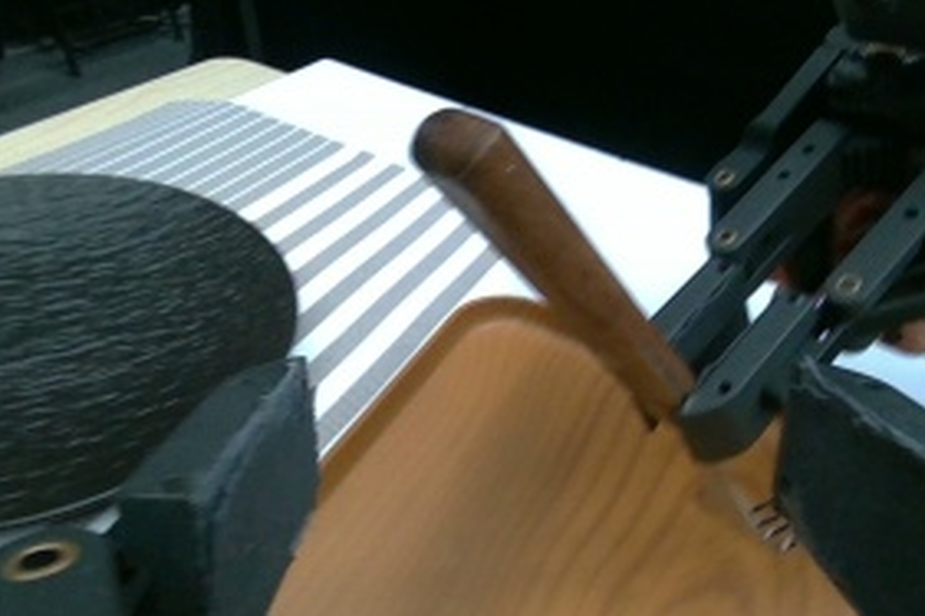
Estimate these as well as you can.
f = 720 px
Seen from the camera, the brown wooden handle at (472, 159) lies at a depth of 9.7 centimetres.
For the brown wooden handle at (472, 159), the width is 1.1 centimetres.
